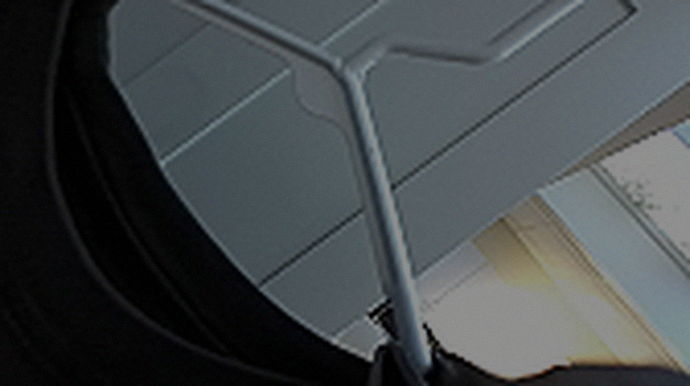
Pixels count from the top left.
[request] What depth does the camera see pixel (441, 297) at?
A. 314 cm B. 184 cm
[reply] A
